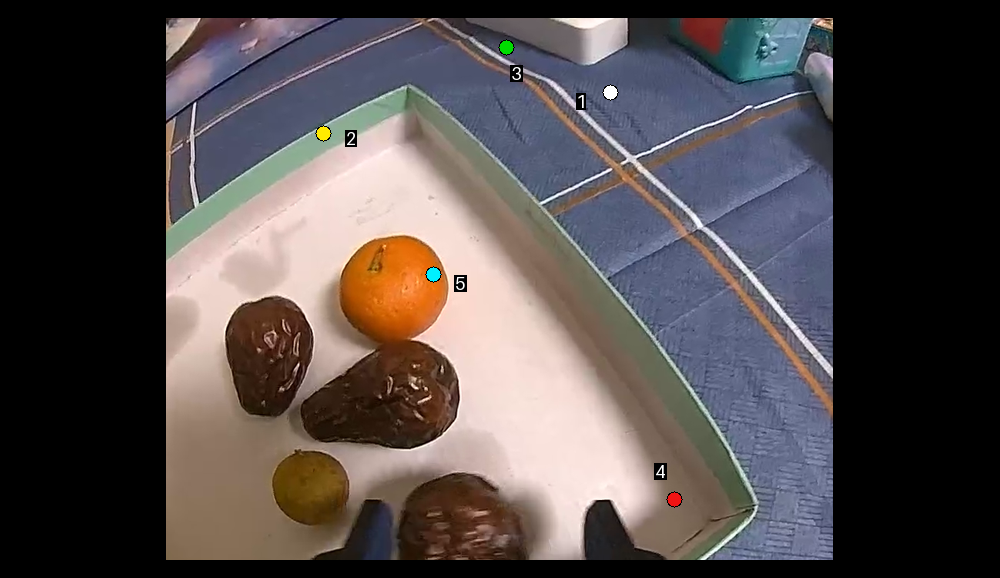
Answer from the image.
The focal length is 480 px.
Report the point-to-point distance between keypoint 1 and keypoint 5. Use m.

0.162

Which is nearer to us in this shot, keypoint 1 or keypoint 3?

keypoint 1

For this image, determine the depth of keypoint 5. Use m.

0.161

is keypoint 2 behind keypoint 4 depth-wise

Yes

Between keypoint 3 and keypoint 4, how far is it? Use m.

0.283

